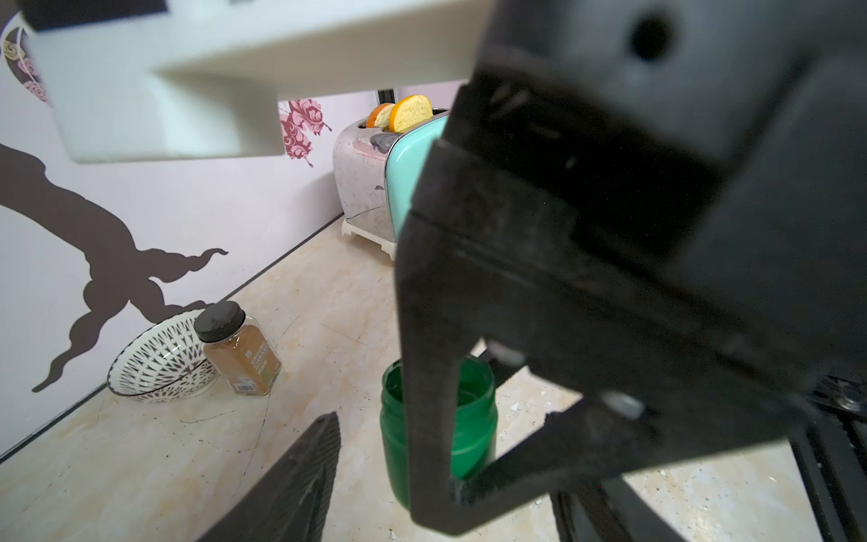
wondering how long the spice bottle seen at (239,352) is
Use inches. Answer: 4.3 inches.
depth from camera for the spice bottle seen at (239,352)
Use inches. Answer: 12.4 inches.
